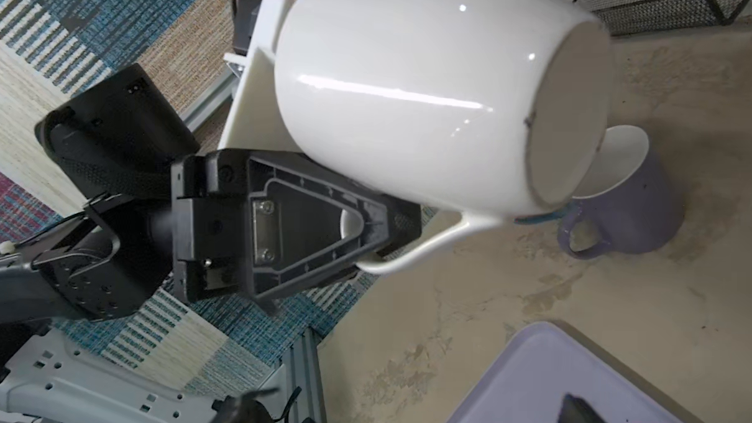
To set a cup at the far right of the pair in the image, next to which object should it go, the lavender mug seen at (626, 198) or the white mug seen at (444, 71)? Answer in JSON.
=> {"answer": "the lavender mug"}
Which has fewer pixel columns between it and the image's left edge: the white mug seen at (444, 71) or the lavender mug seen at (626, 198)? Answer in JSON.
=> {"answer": "the white mug"}
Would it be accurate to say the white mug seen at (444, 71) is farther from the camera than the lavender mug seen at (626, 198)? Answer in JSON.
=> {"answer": "no"}
